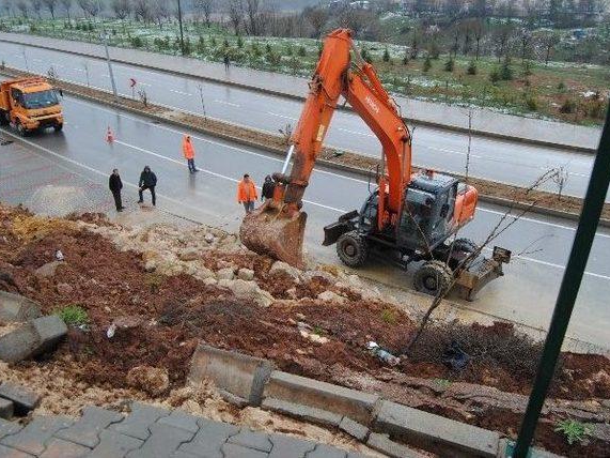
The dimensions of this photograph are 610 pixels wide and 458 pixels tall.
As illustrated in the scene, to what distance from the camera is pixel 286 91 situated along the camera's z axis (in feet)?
98.3

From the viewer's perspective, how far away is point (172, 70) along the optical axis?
35.5m

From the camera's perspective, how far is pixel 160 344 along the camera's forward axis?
6578 millimetres

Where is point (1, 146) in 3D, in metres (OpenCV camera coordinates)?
(-11.33, -3.09, 21.41)

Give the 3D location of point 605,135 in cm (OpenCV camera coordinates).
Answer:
(160, -50, 310)

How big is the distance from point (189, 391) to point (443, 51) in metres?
43.7

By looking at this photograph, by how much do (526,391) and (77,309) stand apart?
5.59 meters

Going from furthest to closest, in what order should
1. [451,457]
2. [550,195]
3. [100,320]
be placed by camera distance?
[550,195]
[100,320]
[451,457]

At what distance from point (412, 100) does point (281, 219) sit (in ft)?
63.1

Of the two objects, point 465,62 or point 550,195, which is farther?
point 465,62

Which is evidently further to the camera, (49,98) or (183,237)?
(49,98)

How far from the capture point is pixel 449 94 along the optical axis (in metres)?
28.5

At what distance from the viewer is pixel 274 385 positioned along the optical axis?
5.98 meters

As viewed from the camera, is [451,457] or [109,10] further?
[109,10]

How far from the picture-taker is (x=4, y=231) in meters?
11.7

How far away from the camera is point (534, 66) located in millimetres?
35044

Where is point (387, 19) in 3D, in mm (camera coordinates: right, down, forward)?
(8514, -21622, 59856)

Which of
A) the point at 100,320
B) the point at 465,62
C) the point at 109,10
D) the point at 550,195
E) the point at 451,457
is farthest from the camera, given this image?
the point at 109,10

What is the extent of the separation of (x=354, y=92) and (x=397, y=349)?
505 cm

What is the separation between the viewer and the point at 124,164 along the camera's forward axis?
19303 mm

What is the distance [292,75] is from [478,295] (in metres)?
24.3

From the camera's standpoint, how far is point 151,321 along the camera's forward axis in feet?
24.1

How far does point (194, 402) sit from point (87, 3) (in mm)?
66929
